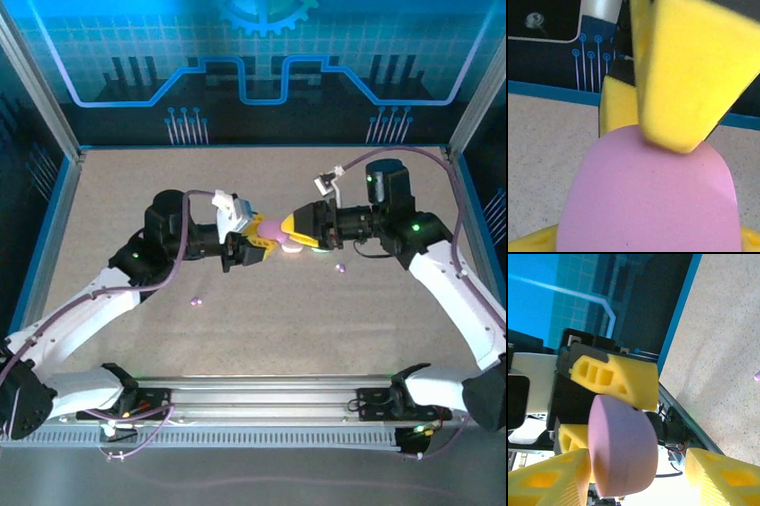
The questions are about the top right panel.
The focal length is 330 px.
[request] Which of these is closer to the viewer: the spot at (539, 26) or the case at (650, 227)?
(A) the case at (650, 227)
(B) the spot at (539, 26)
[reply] A
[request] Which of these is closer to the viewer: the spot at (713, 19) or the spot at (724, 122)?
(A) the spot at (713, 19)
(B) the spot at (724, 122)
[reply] A
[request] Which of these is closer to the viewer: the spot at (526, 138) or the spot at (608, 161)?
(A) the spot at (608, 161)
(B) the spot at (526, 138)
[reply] A
